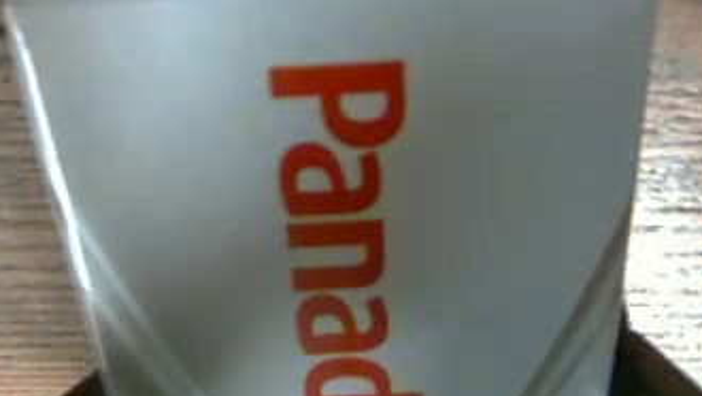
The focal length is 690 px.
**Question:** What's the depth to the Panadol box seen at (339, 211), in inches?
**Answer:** ~2.6 inches

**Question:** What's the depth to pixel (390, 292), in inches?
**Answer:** ~2.7 inches

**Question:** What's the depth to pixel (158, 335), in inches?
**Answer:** ~2.8 inches

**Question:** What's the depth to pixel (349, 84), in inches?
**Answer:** ~2.3 inches

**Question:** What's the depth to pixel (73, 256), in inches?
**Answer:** ~2.7 inches

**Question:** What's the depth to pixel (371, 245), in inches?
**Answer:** ~2.6 inches

